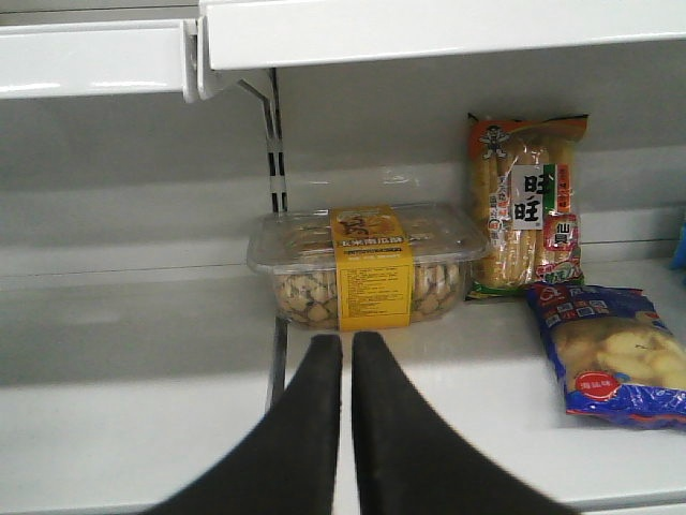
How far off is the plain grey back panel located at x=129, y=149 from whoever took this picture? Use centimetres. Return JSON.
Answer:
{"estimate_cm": 59.2}
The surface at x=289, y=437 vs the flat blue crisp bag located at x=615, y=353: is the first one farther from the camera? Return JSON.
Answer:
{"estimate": false}
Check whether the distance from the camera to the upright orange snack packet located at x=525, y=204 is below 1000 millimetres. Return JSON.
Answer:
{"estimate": true}
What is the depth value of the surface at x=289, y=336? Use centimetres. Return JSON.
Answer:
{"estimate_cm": 52.9}
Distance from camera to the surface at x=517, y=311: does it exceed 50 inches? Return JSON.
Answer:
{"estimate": false}
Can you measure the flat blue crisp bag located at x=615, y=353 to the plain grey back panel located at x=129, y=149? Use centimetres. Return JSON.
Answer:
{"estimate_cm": 52.0}
